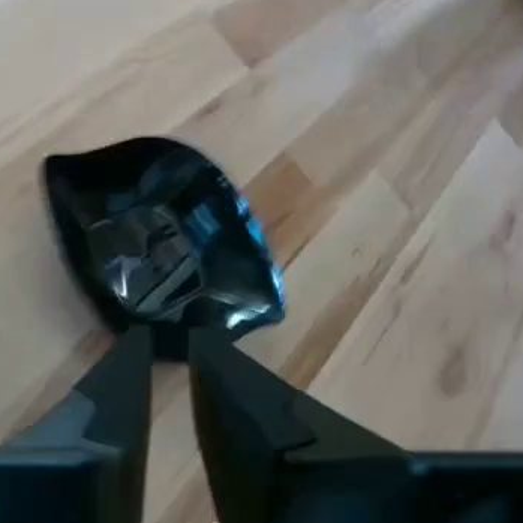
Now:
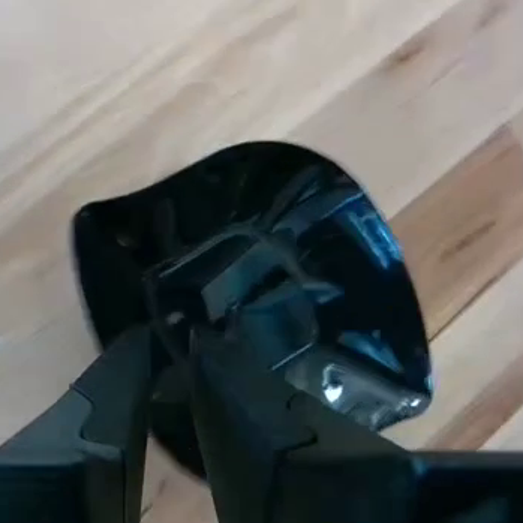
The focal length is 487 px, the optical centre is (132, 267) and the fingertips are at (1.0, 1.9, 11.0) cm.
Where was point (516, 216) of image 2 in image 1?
[305, 208]
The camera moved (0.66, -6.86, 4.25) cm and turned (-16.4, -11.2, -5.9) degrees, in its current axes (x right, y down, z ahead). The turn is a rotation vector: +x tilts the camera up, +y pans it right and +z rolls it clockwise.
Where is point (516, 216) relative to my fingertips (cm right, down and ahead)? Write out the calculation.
Same point in image 1: (305, 208)
Lens distortion: small
Without the rotation = (305, 208) rotated by (16.4, 11.2, 5.9) degrees = (456, 70)
Parallax in y = 70 - 216 = -146 px
Pixels from centre = 70 - 267 = -197 px
Depth = (focal length × move down - pixels from centre × move ahead) / parallax = (487 × (-6.86) - (-197) × 4.25) / (-146) = (-3340.82 - (-837.25)) / (-146) = -2503.57 / (-146) = 17.1 cm
Right of the camera ≈ 13.7 cm
Down from the camera ≈ -1.8 cm
From the fingertips = (right, down, depth) - fingertips = (13.7, -1.8, 17.1) - (1.0, 1.9, 11.0) = (12.7, -3.7, 6.1) cm
Between the fingers? no
